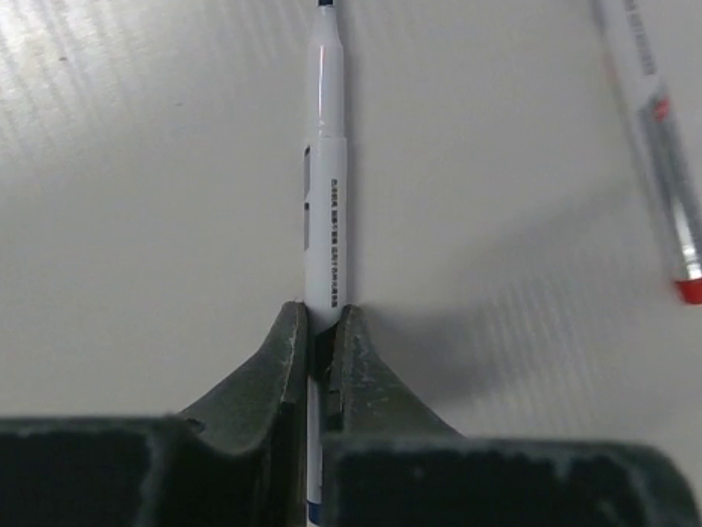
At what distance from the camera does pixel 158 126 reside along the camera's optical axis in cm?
14.0

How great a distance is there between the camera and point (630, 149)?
0.487ft

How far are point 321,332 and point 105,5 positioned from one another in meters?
0.090

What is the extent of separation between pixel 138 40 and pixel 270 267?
0.062 m

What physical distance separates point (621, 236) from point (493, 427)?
61mm

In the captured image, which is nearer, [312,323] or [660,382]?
[312,323]

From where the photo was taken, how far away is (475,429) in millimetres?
161

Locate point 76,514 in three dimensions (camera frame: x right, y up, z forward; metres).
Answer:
(-0.015, -0.013, 0.031)

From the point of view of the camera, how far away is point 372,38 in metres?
0.139

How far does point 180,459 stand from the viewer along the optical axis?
0.039 m

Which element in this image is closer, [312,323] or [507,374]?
[312,323]

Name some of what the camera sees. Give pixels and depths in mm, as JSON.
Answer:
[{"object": "white pen", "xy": [326, 170], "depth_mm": 139}, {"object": "red-ended pen", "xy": [651, 109], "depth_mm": 146}]

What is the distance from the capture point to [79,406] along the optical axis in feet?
0.502

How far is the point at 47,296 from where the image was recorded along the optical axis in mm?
147

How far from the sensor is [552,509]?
0.031m

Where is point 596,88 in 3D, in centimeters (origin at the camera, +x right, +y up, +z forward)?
(6.1, 4.3, 14.5)

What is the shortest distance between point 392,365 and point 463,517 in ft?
0.413
